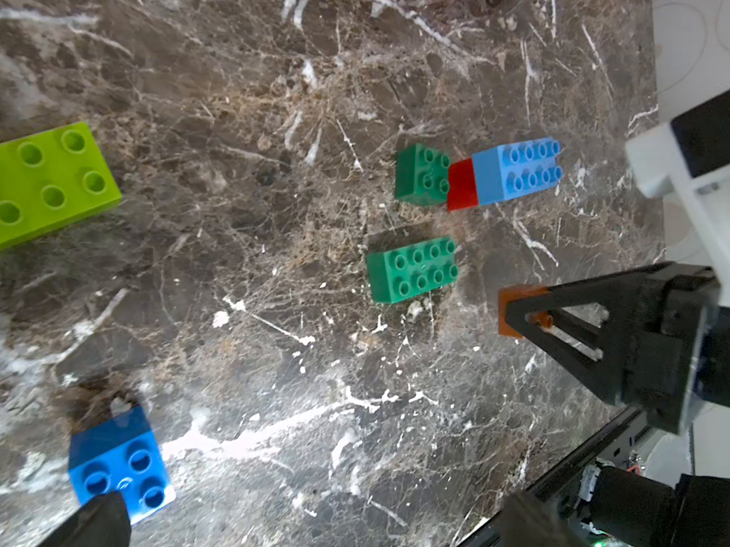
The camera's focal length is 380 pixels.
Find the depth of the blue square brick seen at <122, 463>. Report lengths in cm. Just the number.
13.5
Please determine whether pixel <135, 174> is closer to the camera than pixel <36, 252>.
No.
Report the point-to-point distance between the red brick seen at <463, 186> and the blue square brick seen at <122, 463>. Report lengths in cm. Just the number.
25.8
